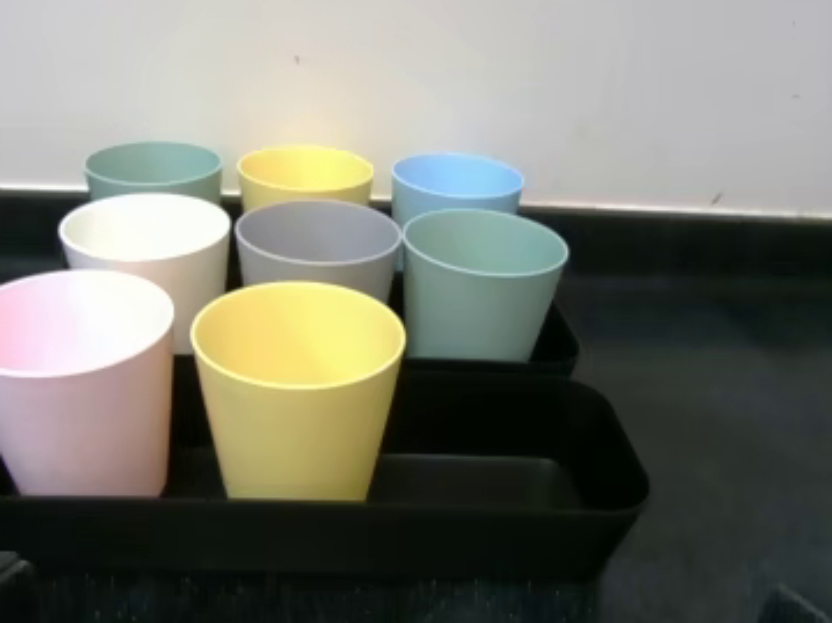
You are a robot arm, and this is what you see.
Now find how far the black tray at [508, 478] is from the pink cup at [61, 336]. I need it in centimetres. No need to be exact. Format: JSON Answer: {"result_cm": 20}
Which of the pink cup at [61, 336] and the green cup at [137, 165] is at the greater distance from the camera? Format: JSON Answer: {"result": "green cup"}
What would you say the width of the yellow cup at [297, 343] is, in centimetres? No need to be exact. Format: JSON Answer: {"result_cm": 6}
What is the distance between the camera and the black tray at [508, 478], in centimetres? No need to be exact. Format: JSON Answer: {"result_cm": 34}
